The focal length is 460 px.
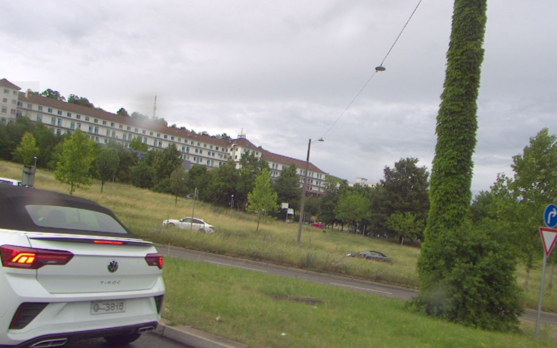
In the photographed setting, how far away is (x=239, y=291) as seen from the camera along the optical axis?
981 cm

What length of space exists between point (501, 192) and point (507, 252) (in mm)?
19289

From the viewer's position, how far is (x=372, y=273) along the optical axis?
25.9 metres

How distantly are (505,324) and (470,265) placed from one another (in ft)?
5.42

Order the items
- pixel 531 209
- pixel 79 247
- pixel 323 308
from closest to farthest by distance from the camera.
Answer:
1. pixel 79 247
2. pixel 323 308
3. pixel 531 209

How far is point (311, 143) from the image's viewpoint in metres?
48.0

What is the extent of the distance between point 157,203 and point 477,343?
66010mm

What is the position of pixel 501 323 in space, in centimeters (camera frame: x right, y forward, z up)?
(566, 1135, -362)

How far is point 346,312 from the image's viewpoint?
9.20 m

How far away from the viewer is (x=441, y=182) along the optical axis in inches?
506

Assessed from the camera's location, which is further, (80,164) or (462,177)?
(80,164)

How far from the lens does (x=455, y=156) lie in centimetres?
1275

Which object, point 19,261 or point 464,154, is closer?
point 19,261

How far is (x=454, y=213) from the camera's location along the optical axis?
12.5 metres

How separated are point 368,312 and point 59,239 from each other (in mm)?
7301

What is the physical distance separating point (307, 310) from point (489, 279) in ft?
19.6

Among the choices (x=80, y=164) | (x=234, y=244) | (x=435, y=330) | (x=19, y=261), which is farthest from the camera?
(x=80, y=164)

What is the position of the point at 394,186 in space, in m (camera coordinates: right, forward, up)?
(19.97, 79.63, -2.21)

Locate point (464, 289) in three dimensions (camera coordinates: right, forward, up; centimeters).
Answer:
(470, 1144, -281)

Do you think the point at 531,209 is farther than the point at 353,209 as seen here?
No

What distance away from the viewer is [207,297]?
7.89 metres

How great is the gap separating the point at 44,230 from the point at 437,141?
456 inches

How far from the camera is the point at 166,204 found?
70.6 meters
